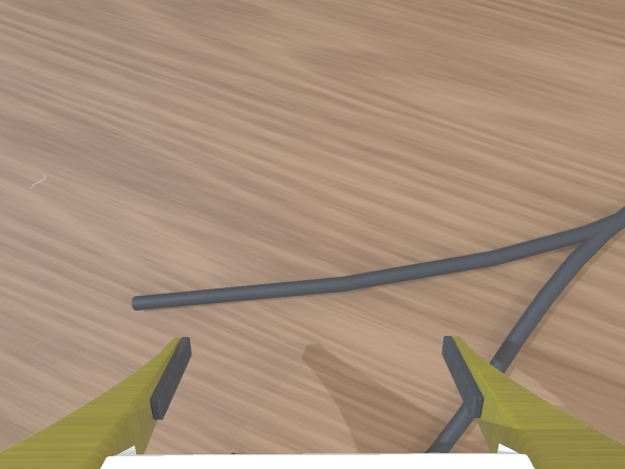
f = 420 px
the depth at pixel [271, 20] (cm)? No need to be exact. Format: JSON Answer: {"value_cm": 17}
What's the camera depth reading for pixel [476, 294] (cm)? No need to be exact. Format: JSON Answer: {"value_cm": 15}
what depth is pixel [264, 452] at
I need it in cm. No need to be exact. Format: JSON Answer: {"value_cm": 15}
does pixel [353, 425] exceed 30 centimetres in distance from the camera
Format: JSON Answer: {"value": false}
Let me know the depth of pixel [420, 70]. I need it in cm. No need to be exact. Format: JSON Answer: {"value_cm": 16}
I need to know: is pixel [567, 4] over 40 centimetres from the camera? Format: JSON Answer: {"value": false}
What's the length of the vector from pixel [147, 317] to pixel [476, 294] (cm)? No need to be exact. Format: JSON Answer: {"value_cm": 12}
